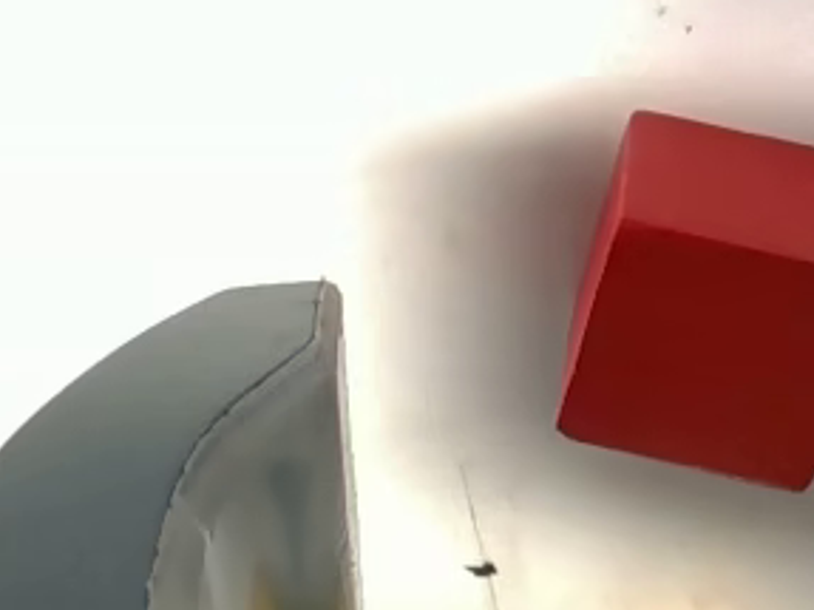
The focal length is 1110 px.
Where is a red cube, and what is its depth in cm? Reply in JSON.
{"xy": [747, 268], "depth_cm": 15.2}
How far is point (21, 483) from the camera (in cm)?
9.0
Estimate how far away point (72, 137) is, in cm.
21.4
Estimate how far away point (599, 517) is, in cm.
23.7
